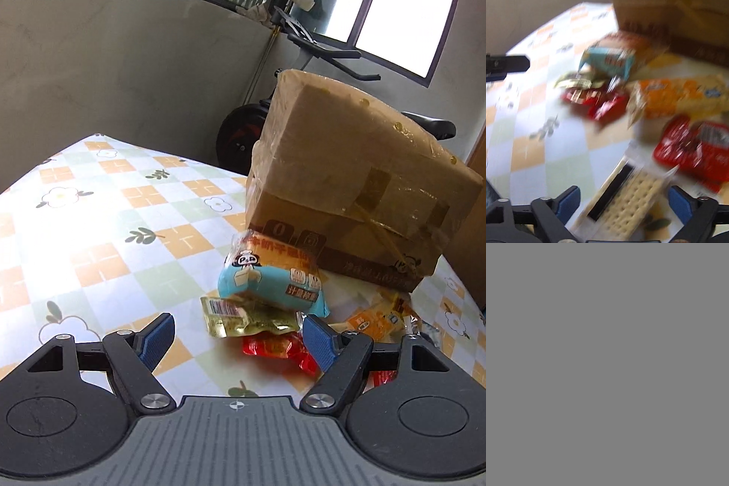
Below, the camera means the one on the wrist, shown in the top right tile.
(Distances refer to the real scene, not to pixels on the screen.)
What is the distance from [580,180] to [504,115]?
21.3cm

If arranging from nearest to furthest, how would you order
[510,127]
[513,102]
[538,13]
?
[510,127]
[513,102]
[538,13]

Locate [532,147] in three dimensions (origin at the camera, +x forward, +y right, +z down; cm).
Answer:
(25.1, -10.4, 3.3)

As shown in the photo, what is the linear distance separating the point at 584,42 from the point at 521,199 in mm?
345

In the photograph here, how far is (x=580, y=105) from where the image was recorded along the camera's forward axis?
10.95 inches

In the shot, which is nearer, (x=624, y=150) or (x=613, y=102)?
(x=624, y=150)

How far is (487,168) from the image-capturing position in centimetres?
24.7

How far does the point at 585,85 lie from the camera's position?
0.282 meters

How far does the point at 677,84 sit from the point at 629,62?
74 millimetres

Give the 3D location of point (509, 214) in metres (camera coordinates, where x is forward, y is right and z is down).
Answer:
(0.069, -0.044, 0.039)

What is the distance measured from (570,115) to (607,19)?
0.343 metres

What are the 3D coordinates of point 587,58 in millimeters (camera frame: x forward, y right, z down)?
(285, -32, -97)

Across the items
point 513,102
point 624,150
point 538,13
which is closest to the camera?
point 624,150

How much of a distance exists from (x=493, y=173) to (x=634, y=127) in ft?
0.689

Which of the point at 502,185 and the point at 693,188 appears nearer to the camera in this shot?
the point at 693,188

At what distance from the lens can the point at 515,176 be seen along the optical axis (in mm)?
227

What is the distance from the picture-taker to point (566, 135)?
0.248 metres

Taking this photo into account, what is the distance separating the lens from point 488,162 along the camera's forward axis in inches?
10.03

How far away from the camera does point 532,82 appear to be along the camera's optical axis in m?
0.357

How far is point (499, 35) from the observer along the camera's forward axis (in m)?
1.017

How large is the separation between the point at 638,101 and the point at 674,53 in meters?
0.145

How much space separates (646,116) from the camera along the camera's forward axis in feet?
0.692

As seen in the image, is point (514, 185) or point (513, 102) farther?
point (513, 102)
